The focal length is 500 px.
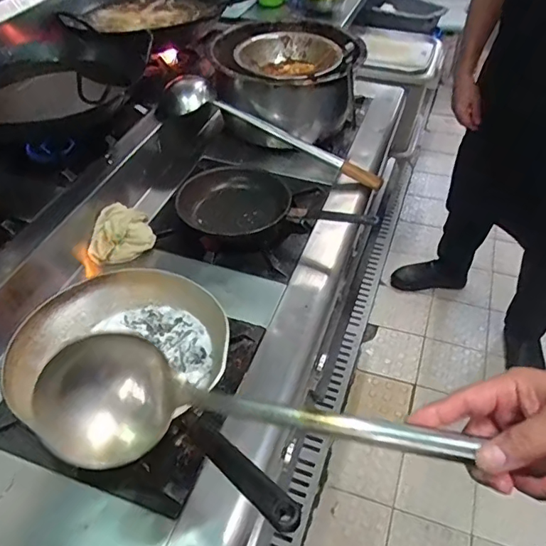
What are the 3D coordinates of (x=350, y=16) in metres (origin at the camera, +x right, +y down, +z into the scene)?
(0.276, -0.918, 1.796)

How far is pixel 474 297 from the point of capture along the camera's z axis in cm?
191.4

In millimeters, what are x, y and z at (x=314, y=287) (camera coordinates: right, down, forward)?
(73, 26, 878)

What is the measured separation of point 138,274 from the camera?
75.0 centimetres

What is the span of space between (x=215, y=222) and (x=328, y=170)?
0.276 metres

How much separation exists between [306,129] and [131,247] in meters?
0.485

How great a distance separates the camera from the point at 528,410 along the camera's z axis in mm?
365

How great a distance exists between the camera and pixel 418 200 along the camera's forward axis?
2313 mm

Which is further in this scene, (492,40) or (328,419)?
(492,40)

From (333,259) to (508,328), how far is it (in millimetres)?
988

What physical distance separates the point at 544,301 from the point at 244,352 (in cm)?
120.9

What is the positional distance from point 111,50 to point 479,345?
1446 millimetres

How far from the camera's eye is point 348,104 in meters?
1.089

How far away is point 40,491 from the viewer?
0.616 meters

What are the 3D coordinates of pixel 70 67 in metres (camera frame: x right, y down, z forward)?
(-0.433, -0.441, 1.075)

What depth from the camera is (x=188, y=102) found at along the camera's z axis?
102.8 centimetres

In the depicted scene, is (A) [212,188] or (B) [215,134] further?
(B) [215,134]

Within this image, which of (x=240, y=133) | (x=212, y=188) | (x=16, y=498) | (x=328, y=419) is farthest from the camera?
(x=240, y=133)

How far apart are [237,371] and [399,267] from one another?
134.2cm

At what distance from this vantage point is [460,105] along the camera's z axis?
4.619ft

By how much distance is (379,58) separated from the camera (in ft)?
6.224

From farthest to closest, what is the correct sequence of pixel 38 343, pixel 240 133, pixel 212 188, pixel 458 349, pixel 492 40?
1. pixel 458 349
2. pixel 492 40
3. pixel 240 133
4. pixel 212 188
5. pixel 38 343
